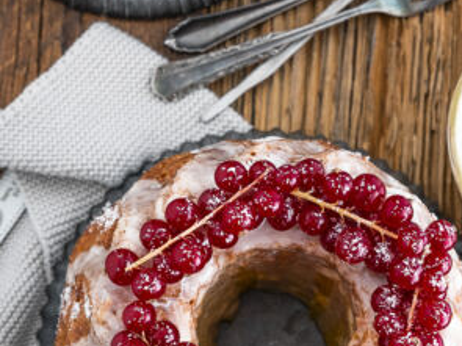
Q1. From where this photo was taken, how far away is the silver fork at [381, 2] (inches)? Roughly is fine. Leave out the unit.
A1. 30

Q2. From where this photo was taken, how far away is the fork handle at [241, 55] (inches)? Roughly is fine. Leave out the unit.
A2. 29

